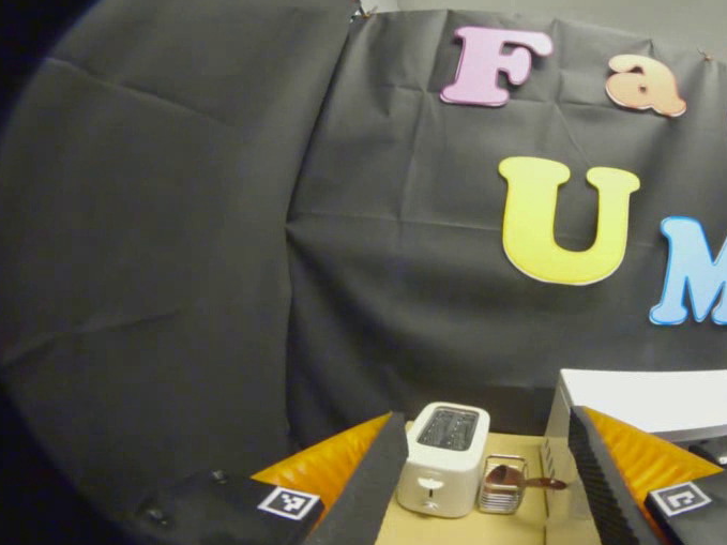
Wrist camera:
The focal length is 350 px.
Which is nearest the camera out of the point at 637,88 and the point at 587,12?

The point at 637,88

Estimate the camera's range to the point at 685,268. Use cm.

Around 57.6 centimeters

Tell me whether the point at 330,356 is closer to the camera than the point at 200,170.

No

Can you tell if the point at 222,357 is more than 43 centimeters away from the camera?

Yes

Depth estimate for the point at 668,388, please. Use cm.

Around 40.2 centimeters

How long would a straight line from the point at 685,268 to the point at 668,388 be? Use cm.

Around 41.6 centimeters

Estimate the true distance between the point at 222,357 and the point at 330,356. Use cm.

Around 29.9 centimeters

